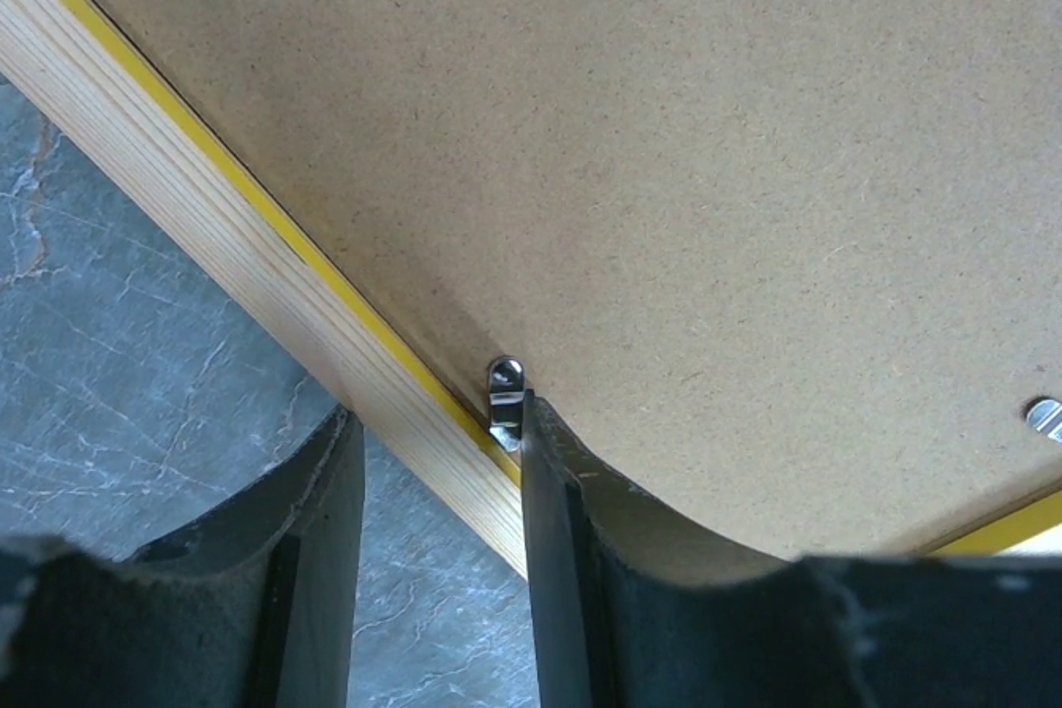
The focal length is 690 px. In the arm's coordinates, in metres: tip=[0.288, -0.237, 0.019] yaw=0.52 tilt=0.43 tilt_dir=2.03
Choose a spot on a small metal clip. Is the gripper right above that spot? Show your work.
Small metal clip: pixel (504, 369)
Going straight down, the gripper lands at: (444, 415)
Gap right in the image ≈ 0.014 m
Gap up in the image ≈ 0.010 m
Image right, in the arm's axes = (cos(yaw), sin(yaw)) = (cos(0.52), sin(0.52)) = (0.868, 0.497)
Image up, in the arm's axes = (-sin(yaw), cos(yaw)) = (-0.497, 0.868)
Move = gap right · image right + gap up · image up = 0.014 · (0.868, 0.497) + 0.010 · (-0.497, 0.868) = (0.007, 0.016) m
Target = tip + move = (0.288, -0.237) + (0.007, 0.016) = (0.295, -0.221) m
Distance to move = √(0.007² + 0.016²) = 0.017 m
Lined up (within 0.02 m)? 0.017 < 0.02, so yes
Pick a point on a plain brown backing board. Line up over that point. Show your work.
Plain brown backing board: pixel (715, 177)
Going straight down, the gripper lands at: (444, 415)
Gap right in the image ≈ 0.052 m
Gap up in the image ≈ 0.052 m
Image right, in the arm's axes = (cos(yaw), sin(yaw)) = (cos(0.52), sin(0.52)) = (0.868, 0.497)
Image up, in the arm's axes = (-sin(yaw), cos(yaw)) = (-0.497, 0.868)
Move = gap right · image right + gap up · image up = 0.052 · (0.868, 0.497) + 0.052 · (-0.497, 0.868) = (0.019, 0.071) m
Target = tip + move = (0.288, -0.237) + (0.019, 0.071) = (0.307, -0.166) m
Distance to move = √(0.019² + 0.071²) = 0.073 m
Already lined up (within 0.02 m)? 0.073 ≥ 0.02, so no
